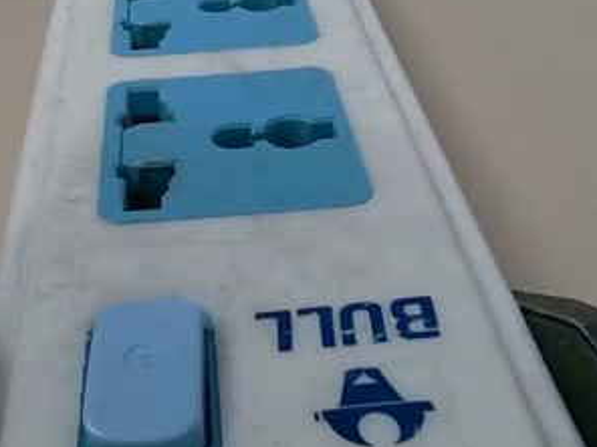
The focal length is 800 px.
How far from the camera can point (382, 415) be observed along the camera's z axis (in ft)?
0.23

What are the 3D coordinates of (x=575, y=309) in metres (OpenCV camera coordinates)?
(0.027, 0.009, 0.085)

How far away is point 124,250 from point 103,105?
3.2 centimetres

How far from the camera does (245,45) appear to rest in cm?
12.2

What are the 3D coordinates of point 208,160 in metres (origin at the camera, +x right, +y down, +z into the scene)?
(-0.011, -0.008, 0.098)

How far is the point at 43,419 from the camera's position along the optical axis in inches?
2.65

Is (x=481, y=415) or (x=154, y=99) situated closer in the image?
(x=481, y=415)

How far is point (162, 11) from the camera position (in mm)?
130

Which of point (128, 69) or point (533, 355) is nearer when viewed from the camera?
point (533, 355)

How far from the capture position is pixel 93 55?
119mm

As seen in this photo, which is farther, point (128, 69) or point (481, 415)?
point (128, 69)

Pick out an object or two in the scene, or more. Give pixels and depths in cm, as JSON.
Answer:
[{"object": "blue switch", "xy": [142, 387], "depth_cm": 6.7}]

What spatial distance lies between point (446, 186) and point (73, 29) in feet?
0.22

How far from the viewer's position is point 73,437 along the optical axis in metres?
0.07

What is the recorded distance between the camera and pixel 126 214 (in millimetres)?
89

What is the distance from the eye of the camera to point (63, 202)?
9.1 cm

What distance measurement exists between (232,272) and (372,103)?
3.9cm

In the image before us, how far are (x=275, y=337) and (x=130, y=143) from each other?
0.123 ft
